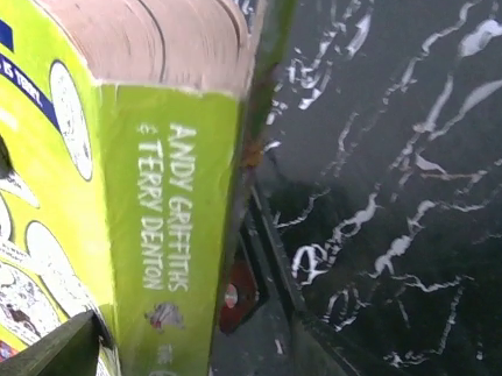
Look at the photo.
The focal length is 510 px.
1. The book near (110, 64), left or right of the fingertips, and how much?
left by 0.7 centimetres
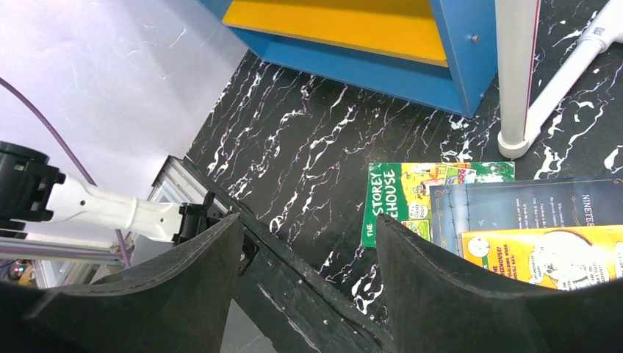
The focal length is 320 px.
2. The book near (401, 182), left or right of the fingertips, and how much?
right by 14.4 centimetres
